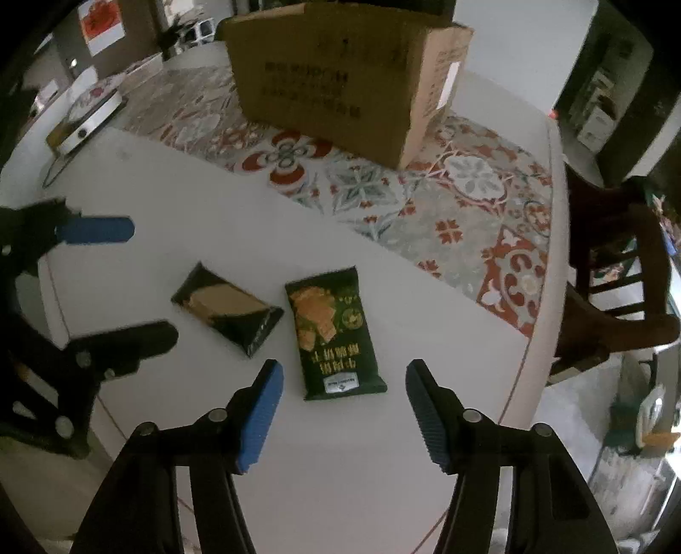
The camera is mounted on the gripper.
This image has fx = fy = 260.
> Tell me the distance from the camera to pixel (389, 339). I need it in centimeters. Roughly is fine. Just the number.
18
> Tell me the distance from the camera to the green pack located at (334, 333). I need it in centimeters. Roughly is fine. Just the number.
17
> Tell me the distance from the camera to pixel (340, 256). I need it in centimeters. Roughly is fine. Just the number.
20
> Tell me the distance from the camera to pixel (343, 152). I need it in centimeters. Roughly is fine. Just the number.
25
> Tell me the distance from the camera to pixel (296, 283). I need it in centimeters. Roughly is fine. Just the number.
19
